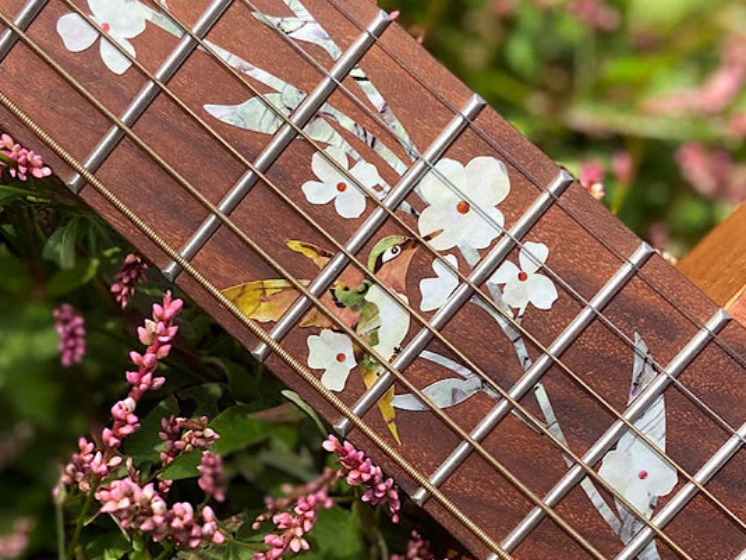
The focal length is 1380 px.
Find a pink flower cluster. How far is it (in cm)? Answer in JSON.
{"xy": [273, 557], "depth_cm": 22.4}
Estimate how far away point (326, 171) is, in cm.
21.8
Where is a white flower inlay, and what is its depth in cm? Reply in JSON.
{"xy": [105, 20], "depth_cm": 21.5}
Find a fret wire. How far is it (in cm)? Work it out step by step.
Position in the image: (279, 143)
Edges: (168, 278), (385, 11)
Size in the image = sqrt((385 - 168)**2 + (278 - 11)**2) = 344 px
Physical size ~ 5.4 cm
Depth = focal length * physical size / size in the image = 1380 * 5.4 / 344 = 21.7 cm
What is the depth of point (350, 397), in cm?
22.0
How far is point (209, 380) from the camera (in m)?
0.248
